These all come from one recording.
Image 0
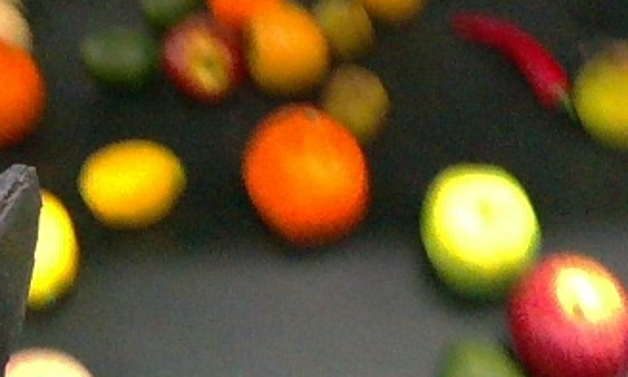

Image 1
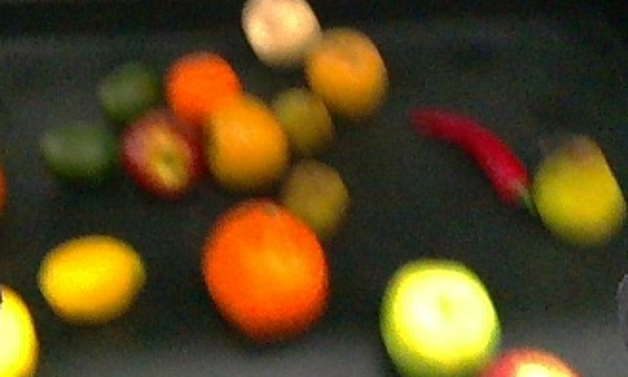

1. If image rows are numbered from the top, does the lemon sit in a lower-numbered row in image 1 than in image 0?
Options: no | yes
no
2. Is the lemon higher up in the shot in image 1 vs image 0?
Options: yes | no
no
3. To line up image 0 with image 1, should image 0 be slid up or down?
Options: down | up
down
